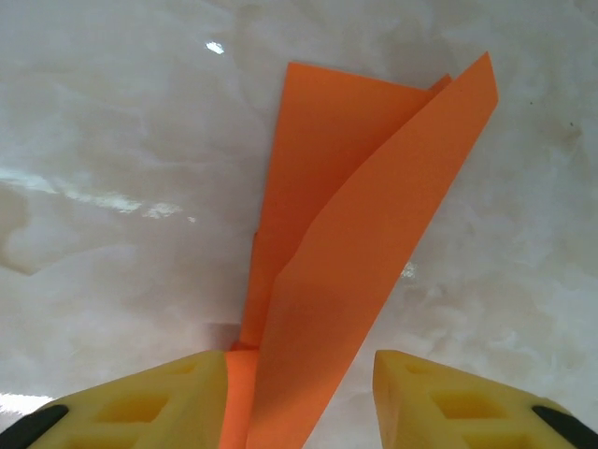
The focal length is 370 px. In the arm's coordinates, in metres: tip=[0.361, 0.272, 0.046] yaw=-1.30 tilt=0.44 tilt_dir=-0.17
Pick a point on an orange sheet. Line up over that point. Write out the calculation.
Orange sheet: pixel (370, 152)
Where the gripper would land: (282, 327)
Gap right in the image: about 0.032 m
Gap up in the image: about 0.061 m
Image right, in the arm's axes = (cos(yaw), sin(yaw)) = (cos(-1.30), sin(-1.30)) = (0.267, -0.964)
Image up, in the arm's axes = (-sin(yaw), cos(yaw)) = (0.964, 0.267)
Move = gap right * image right + gap up * image up = 0.032 * (0.267, -0.964) + 0.061 * (0.964, 0.267) = (0.067, -0.015) m
New position = tip + move = (0.361, 0.272) + (0.067, -0.015) = (0.428, 0.257) m
Distance to move = sqrt(0.067^2 + (-0.015)^2) = 0.069 m
Lined up to begin with (within 0.02 m)? 0.069 >= 0.02, so no
